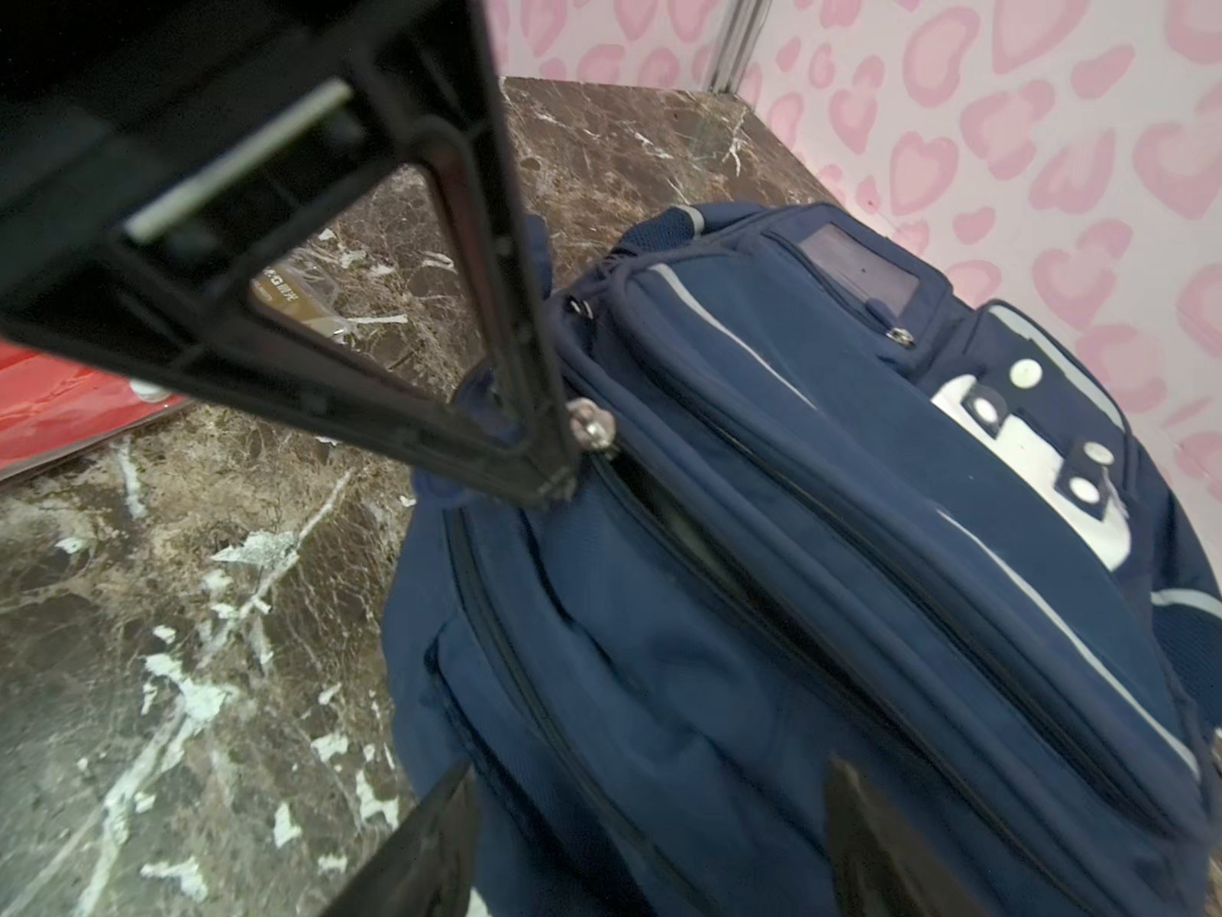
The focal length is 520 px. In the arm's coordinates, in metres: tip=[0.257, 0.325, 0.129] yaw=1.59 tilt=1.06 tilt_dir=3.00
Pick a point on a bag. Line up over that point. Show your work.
Bag: at (871, 555)
Spot straight below the gripper: (552, 787)
Error right in the image ≈ 0.062 m
Error up in the image ≈ 0.044 m
Image right, in the arm's axes = (cos(yaw), sin(yaw)) = (cos(1.59), sin(1.59)) = (-0.019, 1.000)
Image up, in the arm's axes = (-sin(yaw), cos(yaw)) = (-1.000, -0.019)
Move = error right × image right + error up × image up = 0.062 × (-0.019, 1.000) + 0.044 × (-1.000, -0.019) = (-0.045, 0.061) m
New position = tip + move = (0.257, 0.325) + (-0.045, 0.061) = (0.212, 0.386) m
Distance to move = √((-0.045)² + 0.061²) = 0.076 m
Already lined up (within 0.02 m)? 0.076 ≥ 0.02, so no
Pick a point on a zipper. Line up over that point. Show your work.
Zipper: at (468, 587)
Spot straight below the gripper: (552, 787)
Error right in the image ≈ -0.038 m
Error up in the image ≈ 0.041 m
Image right, in the arm's axes = (cos(yaw), sin(yaw)) = (cos(1.59), sin(1.59)) = (-0.019, 1.000)
Image up, in the arm's axes = (-sin(yaw), cos(yaw)) = (-1.000, -0.019)
Move = error right × image right + error up × image up = -0.038 × (-0.019, 1.000) + 0.041 × (-1.000, -0.019) = (-0.040, -0.039) m
New position = tip + move = (0.257, 0.325) + (-0.040, -0.039) = (0.217, 0.286) m
Distance to move = √((-0.040)² + (-0.039)²) = 0.056 m
Already lined up (within 0.02 m)? 0.056 ≥ 0.02, so no
